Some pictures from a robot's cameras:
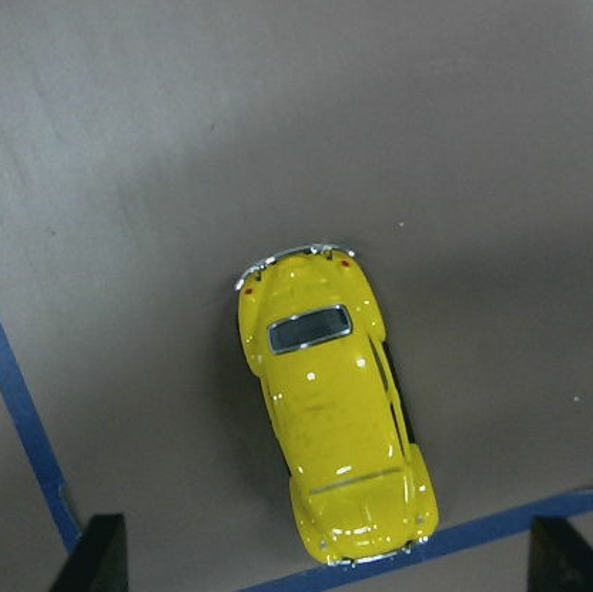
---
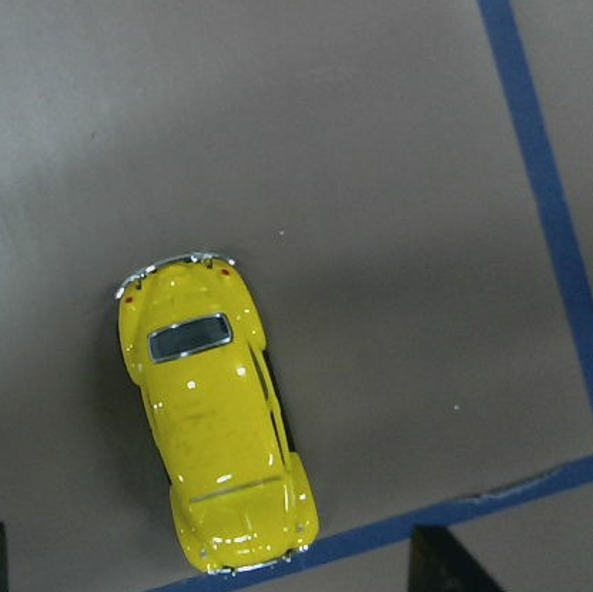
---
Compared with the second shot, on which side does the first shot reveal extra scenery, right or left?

left

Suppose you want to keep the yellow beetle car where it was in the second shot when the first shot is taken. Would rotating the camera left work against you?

yes

